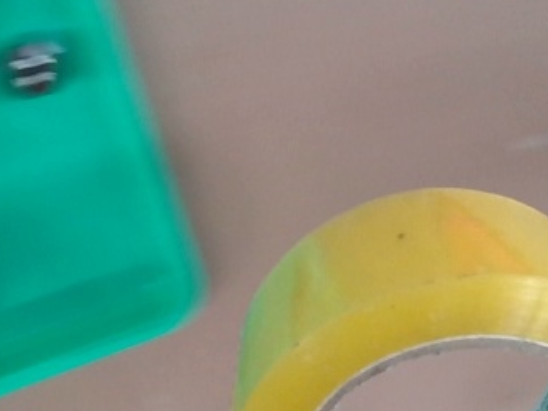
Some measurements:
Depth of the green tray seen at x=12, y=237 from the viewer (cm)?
44.9 cm.
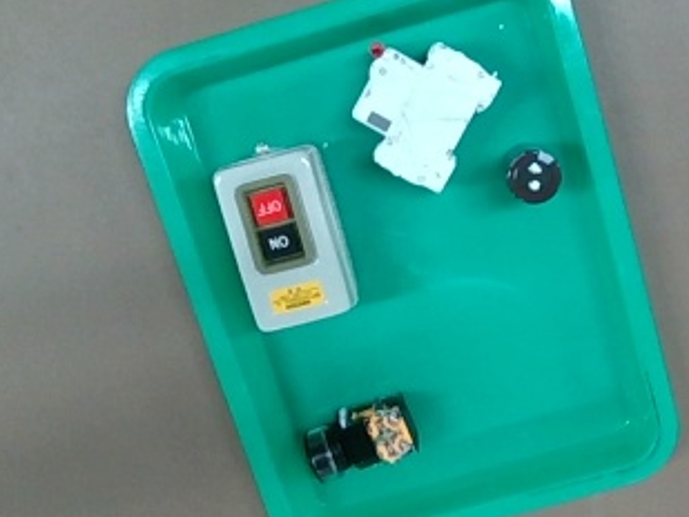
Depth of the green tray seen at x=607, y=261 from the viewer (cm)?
50.7 cm.
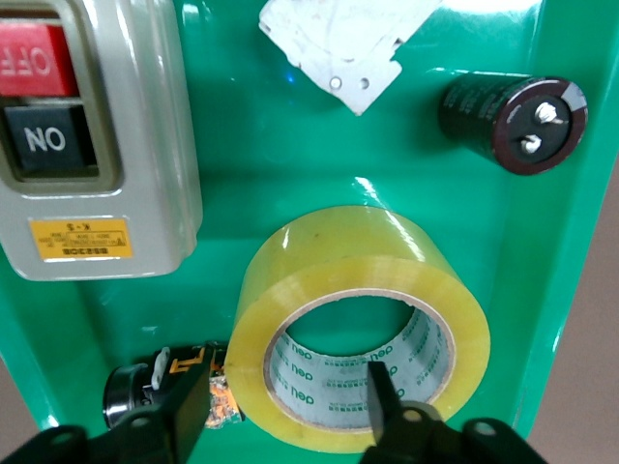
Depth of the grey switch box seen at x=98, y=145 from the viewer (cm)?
10.8 cm.
